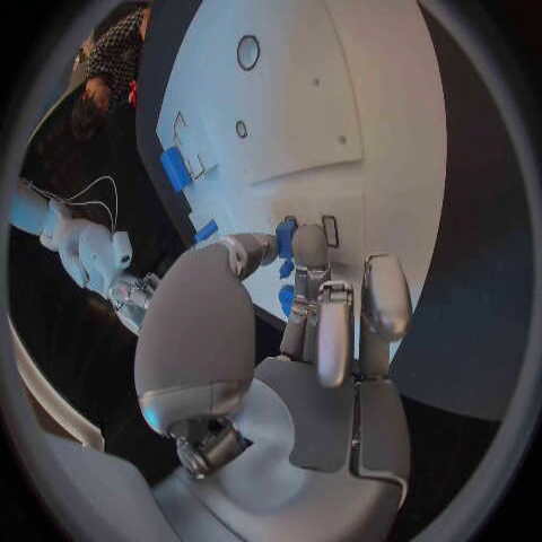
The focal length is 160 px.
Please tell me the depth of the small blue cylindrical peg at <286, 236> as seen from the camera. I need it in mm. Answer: 126 millimeters
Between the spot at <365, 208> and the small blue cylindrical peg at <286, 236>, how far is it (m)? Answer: 0.064 meters
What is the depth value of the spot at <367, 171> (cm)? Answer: 7.8 centimeters
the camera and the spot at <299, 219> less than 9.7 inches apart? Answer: Yes
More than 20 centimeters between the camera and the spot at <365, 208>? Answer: No
